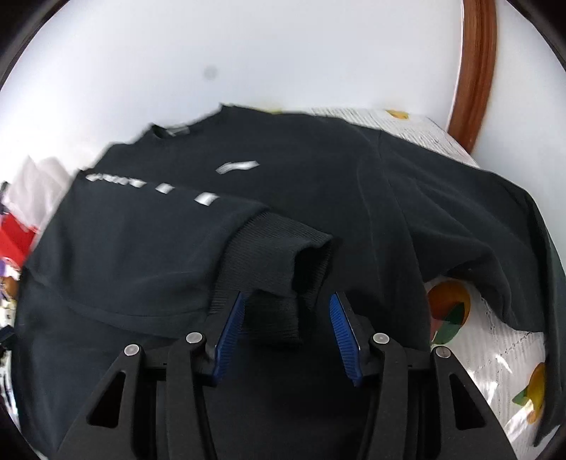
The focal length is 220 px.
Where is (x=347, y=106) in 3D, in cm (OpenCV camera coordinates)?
(10.6, -23.8, 32.3)

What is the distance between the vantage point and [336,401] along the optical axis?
0.294 feet

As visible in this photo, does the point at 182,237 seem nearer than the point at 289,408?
No

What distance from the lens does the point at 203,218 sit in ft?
0.507

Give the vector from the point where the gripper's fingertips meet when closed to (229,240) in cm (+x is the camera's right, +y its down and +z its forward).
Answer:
(-3.8, -3.7, 0.7)

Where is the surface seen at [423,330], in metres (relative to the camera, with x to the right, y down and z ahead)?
(0.074, 0.048, 0.095)

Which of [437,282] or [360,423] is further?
[437,282]

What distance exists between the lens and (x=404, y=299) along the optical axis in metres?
0.108

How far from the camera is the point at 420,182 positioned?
0.171 metres

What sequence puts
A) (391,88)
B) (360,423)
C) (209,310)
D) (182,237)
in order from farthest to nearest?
(391,88), (182,237), (209,310), (360,423)

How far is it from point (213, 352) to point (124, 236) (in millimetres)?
165

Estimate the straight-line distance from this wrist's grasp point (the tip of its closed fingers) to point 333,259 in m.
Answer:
0.038

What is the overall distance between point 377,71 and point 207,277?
16.70 inches

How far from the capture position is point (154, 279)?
0.427 feet

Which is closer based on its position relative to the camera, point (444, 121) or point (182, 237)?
point (182, 237)

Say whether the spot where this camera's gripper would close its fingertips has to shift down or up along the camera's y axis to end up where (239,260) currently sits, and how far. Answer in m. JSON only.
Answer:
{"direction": "up", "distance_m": 0.025}

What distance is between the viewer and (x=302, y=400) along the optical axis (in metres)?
0.092

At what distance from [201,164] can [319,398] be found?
0.798 feet

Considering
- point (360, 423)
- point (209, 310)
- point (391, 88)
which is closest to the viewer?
point (360, 423)

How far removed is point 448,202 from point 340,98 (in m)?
0.297

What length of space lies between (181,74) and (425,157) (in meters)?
0.401

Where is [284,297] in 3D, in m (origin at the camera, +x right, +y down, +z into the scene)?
(-0.002, 0.030, 0.117)

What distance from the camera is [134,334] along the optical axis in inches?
4.53

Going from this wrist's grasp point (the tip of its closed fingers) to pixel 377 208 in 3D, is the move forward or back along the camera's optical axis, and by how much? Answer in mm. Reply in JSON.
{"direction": "forward", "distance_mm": 21}

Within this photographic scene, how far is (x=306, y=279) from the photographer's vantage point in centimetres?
12.8

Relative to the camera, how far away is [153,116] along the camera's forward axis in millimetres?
319

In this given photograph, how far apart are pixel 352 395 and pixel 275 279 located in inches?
3.10
